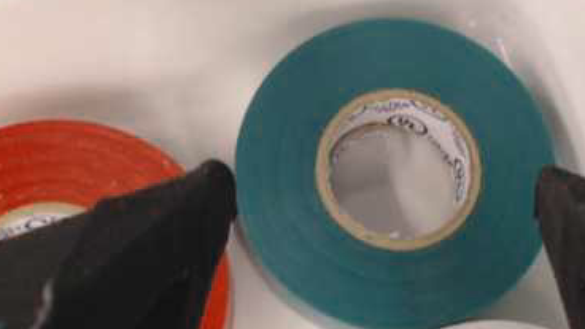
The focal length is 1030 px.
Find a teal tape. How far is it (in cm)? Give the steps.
Pixel: (374, 288)
Edge pixels: (368, 328), (414, 22)
Span in the image = √((414 - 368)² + (328 - 22)²) = 309 px
Real span ≈ 7.2 cm
Distance = focal length · real span / span in the image = 1030 · 7.2 / 309 = 24.0 cm
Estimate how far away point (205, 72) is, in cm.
24.7
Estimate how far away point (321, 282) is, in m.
0.22
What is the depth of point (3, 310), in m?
0.09
